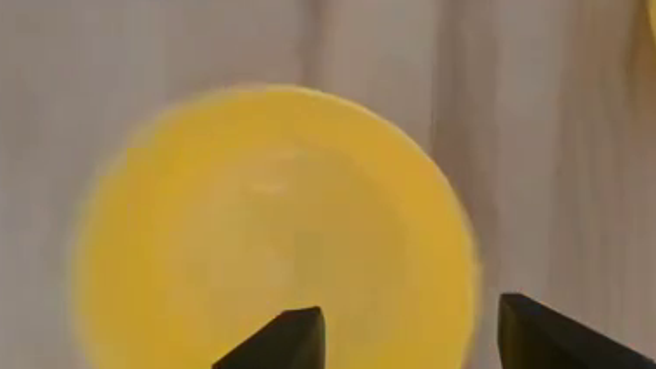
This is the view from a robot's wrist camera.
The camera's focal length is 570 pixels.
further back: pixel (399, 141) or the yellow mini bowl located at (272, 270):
the yellow mini bowl located at (272, 270)
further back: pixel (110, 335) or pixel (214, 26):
pixel (214, 26)
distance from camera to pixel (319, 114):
18.0 cm
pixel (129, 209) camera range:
17.7 cm
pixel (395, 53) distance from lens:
20.1 cm
